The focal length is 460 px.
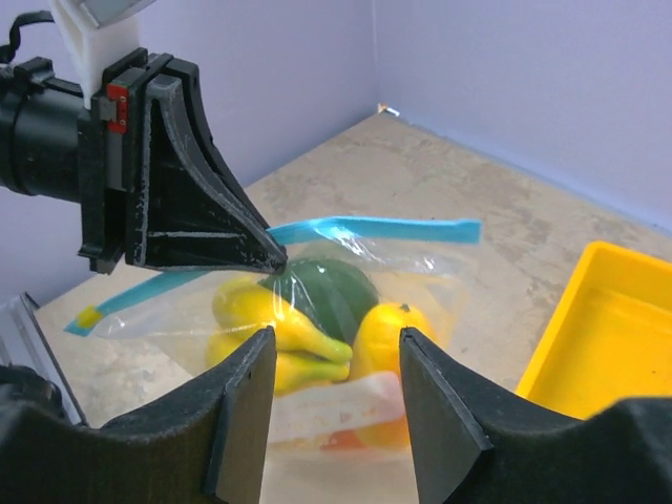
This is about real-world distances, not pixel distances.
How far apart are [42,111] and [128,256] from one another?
0.077m

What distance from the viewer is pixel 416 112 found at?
0.900 meters

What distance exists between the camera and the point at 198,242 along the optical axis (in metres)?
0.251

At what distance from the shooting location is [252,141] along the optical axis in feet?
2.645

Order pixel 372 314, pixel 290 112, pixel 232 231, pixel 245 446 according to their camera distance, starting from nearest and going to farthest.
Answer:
pixel 245 446, pixel 232 231, pixel 372 314, pixel 290 112

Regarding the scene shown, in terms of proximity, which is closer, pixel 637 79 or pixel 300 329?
pixel 300 329

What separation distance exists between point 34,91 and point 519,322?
1.690ft

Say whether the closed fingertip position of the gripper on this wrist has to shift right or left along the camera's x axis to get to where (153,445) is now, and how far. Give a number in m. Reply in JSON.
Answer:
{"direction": "left", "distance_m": 0.022}

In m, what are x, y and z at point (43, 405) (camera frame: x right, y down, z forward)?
(-0.271, 0.143, 0.421)

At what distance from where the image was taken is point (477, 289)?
58.8cm

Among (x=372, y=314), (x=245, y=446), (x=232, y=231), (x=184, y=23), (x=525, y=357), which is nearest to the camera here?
(x=245, y=446)

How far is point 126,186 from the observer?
0.210 m

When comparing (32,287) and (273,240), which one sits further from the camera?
(32,287)

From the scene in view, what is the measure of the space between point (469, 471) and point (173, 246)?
21.5 cm

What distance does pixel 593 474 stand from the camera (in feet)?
0.135

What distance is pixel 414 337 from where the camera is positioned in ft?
0.429

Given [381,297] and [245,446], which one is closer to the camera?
[245,446]

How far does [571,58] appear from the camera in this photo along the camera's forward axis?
2.013ft

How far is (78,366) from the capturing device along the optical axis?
57.7cm

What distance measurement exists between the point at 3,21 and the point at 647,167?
812 millimetres

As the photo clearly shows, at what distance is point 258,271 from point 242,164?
23.06 inches

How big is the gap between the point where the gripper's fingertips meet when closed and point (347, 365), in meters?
0.132

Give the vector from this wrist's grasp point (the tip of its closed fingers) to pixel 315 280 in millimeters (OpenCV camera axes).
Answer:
(-12, -11, 119)

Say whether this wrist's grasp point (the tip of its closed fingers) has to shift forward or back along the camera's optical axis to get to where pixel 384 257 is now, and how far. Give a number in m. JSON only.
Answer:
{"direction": "forward", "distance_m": 0.114}

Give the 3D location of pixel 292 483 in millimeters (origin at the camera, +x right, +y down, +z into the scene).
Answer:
(-43, 228, 445)

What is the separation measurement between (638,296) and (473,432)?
1.904 feet

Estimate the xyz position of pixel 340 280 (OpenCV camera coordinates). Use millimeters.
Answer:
(3, 17, 266)
